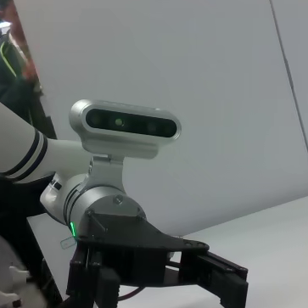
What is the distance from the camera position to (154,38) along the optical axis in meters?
0.86

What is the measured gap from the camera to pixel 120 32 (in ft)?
2.81

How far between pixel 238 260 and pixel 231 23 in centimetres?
41.4

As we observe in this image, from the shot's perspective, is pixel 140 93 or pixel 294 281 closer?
pixel 294 281

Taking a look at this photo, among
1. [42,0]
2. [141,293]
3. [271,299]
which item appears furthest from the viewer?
[42,0]

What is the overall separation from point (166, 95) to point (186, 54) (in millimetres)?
78

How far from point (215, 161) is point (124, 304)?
1.107ft

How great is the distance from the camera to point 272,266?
61.1 centimetres

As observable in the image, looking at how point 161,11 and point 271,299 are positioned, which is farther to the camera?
point 161,11

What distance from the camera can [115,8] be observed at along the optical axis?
852 millimetres

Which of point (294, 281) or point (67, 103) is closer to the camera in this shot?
point (294, 281)

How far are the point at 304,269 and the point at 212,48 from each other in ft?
1.42

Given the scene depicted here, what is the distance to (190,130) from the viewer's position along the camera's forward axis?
2.889ft

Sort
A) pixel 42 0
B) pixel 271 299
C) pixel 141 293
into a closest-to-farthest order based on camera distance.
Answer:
pixel 271 299
pixel 141 293
pixel 42 0

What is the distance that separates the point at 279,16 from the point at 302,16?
4.0 cm

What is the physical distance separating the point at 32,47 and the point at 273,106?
420mm

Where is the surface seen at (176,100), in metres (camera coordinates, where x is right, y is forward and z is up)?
(0.039, 0.874, 0.091)

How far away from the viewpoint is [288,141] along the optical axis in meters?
0.90

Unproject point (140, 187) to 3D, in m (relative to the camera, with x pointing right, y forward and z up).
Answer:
(-0.023, 0.883, -0.058)

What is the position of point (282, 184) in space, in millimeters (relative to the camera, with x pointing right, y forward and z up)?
(228, 905, -54)

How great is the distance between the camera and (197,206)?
0.89 metres

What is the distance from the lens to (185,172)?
887mm

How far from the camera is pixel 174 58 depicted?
0.87 m
